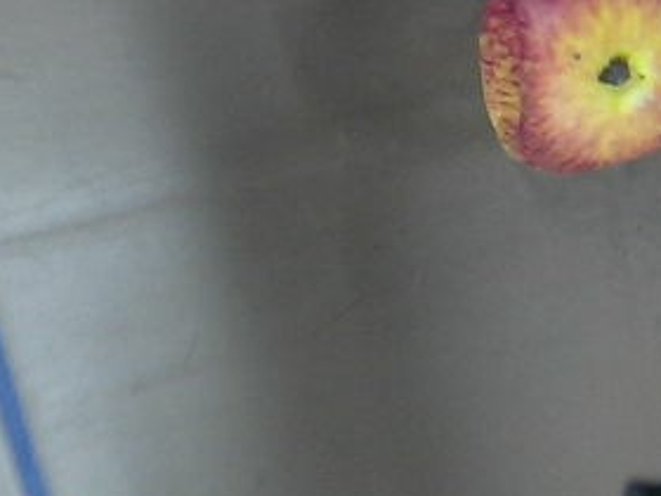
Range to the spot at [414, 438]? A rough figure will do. 42 cm
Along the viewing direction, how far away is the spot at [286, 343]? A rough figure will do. 41 cm
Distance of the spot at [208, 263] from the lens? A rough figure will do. 40 cm
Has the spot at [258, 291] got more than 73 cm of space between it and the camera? no
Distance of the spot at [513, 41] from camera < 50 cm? yes
